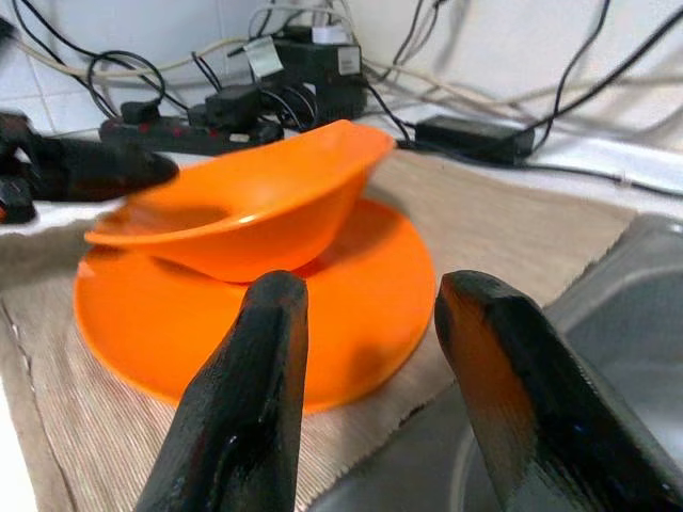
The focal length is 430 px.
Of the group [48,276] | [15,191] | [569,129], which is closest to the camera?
[15,191]

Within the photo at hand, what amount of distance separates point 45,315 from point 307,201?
0.576 ft

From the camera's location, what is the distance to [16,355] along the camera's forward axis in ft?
0.73

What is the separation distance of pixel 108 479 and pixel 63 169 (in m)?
0.17

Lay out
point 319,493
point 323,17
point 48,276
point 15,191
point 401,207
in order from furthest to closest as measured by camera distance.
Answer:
1. point 323,17
2. point 401,207
3. point 48,276
4. point 15,191
5. point 319,493

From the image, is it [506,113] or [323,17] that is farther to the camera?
[323,17]

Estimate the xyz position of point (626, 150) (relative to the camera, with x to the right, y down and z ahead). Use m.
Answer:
(0.290, -0.102, 0.435)

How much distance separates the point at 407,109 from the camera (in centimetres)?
61.2

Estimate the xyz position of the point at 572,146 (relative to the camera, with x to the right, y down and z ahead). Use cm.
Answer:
(25.2, -11.4, 46.8)

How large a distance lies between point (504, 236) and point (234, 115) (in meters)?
0.35

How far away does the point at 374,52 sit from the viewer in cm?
65.2

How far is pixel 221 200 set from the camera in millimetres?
323

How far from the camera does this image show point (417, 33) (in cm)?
58.2

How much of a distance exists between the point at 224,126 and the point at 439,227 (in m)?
0.32

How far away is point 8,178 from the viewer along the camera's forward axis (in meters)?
0.23

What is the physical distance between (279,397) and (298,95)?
1.892 ft

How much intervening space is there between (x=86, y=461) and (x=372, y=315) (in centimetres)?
14.8

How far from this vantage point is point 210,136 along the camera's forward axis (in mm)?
532

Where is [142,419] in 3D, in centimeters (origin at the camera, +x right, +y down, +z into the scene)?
(-8.9, 7.5, 18.7)

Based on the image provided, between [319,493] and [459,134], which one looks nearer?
[319,493]

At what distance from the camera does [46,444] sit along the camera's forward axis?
0.586ft

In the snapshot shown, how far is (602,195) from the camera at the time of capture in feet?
1.34

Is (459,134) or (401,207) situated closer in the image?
(401,207)
